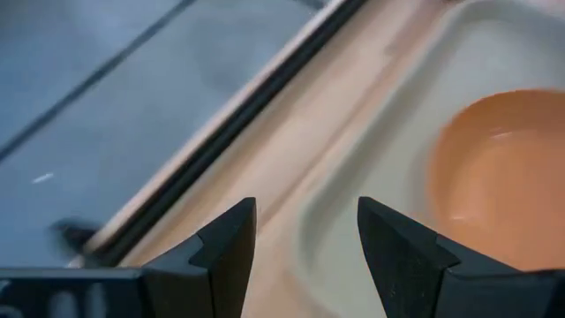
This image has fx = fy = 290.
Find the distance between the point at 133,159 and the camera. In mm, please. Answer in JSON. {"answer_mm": 1362}
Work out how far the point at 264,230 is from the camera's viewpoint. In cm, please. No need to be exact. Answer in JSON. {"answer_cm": 30}
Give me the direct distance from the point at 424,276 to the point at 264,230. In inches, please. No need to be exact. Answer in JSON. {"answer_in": 10}
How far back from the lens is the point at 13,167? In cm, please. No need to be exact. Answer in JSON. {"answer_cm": 141}
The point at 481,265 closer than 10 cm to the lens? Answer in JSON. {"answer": true}
